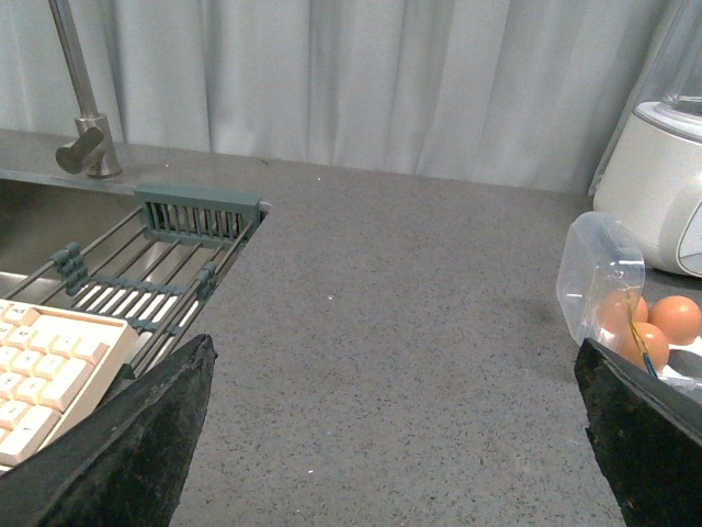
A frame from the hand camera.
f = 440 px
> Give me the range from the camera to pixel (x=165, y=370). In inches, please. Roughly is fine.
Approximately 3 inches.
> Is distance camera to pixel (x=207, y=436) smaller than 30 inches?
yes
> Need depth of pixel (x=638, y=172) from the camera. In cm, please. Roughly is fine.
Pixel (x=638, y=172) sits about 52 centimeters away.
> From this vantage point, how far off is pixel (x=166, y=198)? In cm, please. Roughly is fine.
Roughly 63 centimeters.
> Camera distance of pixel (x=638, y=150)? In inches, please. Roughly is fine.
Roughly 20 inches from the viewpoint.
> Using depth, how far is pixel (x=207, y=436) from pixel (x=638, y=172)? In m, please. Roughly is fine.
~0.54 meters
